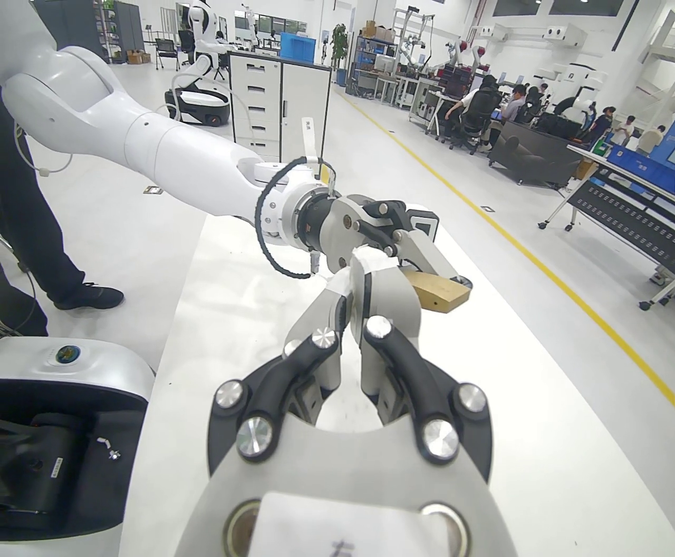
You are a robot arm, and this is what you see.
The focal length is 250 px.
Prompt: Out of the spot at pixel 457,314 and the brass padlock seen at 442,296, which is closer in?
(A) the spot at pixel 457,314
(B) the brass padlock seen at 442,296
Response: B

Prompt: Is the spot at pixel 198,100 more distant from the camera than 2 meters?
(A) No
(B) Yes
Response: B

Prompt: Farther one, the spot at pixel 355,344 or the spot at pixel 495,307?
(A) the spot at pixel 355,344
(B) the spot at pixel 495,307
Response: B

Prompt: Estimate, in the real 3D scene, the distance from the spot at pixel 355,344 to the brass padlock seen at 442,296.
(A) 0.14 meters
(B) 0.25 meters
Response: B

